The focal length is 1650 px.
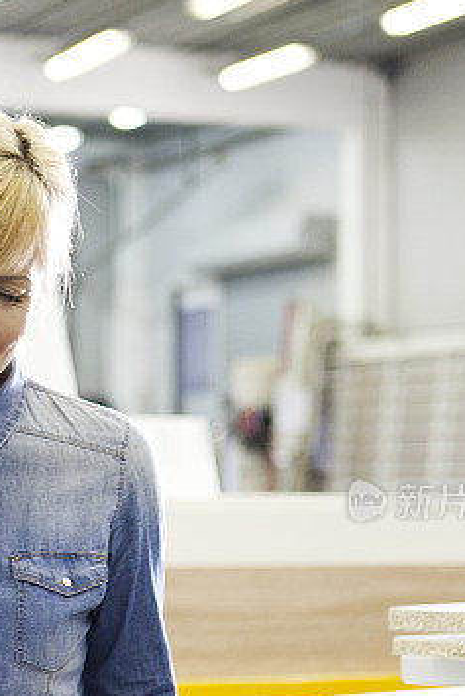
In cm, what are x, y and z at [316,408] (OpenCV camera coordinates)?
(58, 42, 1143)

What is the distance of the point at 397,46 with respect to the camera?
1154 centimetres

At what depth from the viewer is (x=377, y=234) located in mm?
11685

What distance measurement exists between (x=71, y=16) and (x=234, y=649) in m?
8.38

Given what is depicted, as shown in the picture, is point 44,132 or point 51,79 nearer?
point 44,132

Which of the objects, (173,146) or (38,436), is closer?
(38,436)

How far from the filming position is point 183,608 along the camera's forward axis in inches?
105

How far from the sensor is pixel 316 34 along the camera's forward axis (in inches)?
439

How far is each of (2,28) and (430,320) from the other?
3.43 meters

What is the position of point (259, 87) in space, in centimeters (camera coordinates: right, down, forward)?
(18, -180, 1167)

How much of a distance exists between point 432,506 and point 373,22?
332 inches

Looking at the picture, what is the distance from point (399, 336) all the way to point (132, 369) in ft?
12.1

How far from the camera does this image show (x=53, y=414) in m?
1.63

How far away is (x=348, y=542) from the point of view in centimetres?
281

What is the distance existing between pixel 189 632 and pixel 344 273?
910 cm

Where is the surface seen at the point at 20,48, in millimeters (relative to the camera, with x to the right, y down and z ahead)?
(-1404, -1977, 11078)

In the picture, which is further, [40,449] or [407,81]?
[407,81]

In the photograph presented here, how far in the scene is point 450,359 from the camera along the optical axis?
10274 millimetres

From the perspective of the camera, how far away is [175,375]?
47.1 ft

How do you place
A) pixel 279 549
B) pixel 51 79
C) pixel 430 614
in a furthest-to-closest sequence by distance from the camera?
pixel 51 79 > pixel 279 549 > pixel 430 614

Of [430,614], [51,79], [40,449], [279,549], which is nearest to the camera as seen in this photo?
[430,614]

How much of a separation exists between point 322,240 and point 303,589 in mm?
9490

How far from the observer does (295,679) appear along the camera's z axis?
2.73 meters
